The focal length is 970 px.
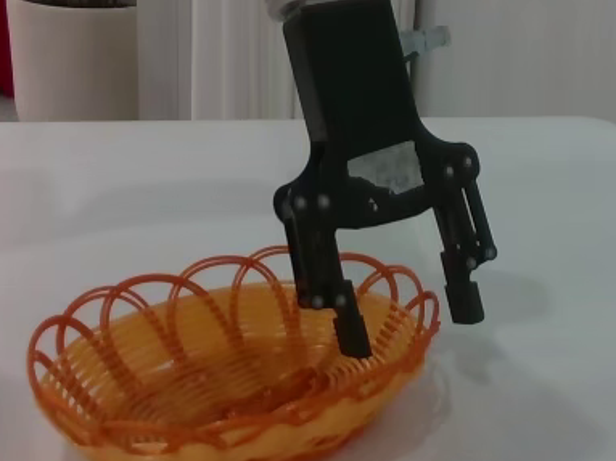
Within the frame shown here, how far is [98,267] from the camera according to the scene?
1.768 ft

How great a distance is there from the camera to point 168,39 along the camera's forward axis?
1.819 m

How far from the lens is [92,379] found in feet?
1.309

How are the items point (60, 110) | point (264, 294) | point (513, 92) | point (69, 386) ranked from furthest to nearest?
point (60, 110) > point (513, 92) > point (264, 294) > point (69, 386)

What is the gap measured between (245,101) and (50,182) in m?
1.127

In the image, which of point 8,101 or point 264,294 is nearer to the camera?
point 264,294

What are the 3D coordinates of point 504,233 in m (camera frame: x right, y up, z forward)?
(0.122, -0.002, 0.601)

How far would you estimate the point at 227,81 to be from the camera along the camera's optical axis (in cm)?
173.6

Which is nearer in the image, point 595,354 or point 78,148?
point 595,354

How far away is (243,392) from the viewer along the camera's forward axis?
419 mm

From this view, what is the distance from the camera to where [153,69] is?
1885 mm

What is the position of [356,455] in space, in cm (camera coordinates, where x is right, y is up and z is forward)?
(1.9, -9.0, 38.8)

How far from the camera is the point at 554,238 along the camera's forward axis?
59.9cm

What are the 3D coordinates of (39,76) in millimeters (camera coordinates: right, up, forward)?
(-633, 367, 2367)

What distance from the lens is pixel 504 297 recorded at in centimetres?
52.1

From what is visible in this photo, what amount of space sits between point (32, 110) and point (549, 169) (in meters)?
1.920

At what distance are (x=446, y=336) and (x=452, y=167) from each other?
0.410 ft

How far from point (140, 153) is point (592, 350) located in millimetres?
377

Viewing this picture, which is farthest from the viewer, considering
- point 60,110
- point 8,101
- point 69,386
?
point 8,101

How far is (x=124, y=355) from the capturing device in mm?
416

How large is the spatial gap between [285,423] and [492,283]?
0.223 meters

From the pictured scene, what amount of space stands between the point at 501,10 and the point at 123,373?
3.538 ft

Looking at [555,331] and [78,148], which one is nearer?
[555,331]
